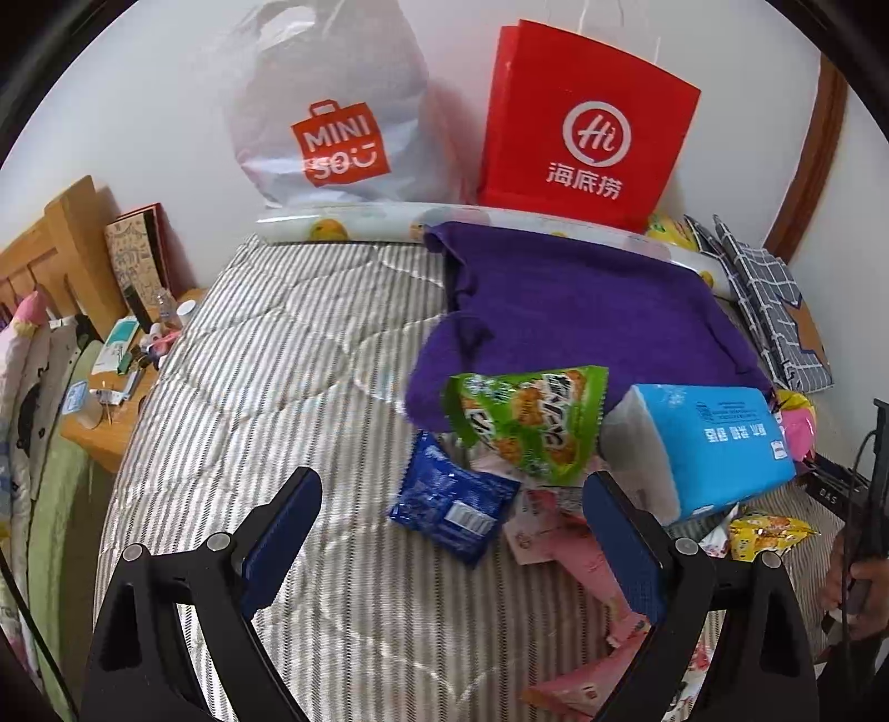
Which is horizontally closer to the image's right edge, the green snack packet at x=542, y=420 or the blue tissue pack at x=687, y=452? Answer: the blue tissue pack
Should a planner that only sees the right half of the picture be able to grasp the blue tissue pack? Answer: yes
